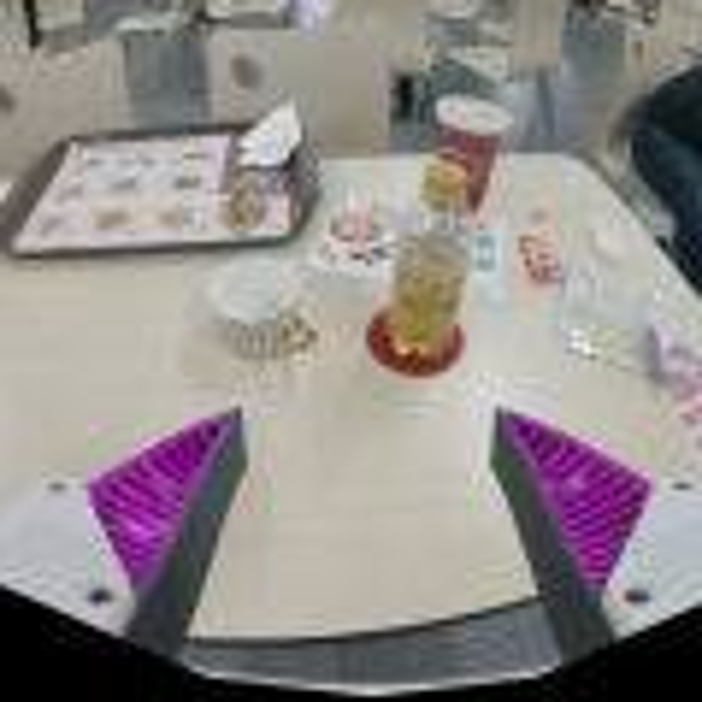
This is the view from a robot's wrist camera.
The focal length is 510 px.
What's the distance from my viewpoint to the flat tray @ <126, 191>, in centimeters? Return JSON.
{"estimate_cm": 61.0}
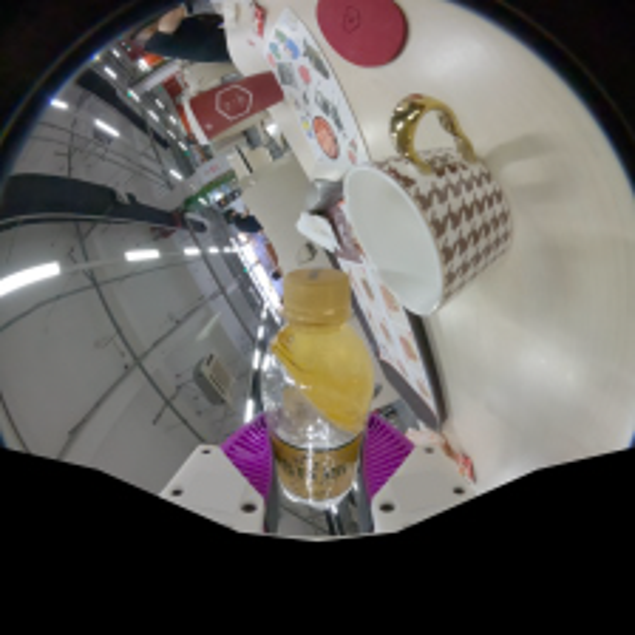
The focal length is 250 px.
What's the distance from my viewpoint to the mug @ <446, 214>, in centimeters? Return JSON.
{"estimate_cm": 7.4}
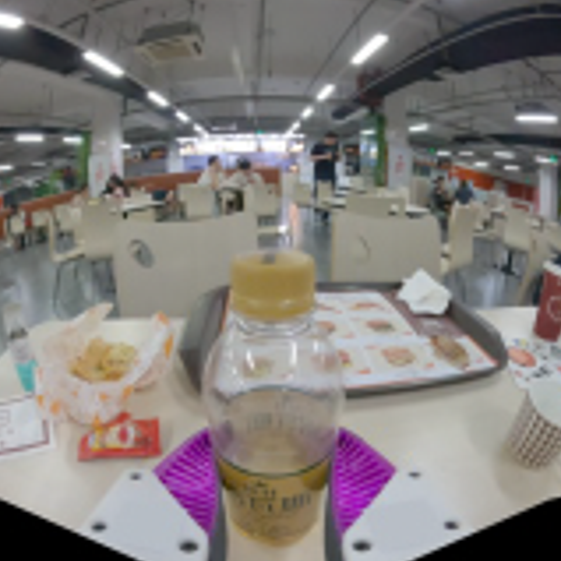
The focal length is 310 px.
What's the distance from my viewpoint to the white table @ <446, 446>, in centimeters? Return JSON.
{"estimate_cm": 22.0}
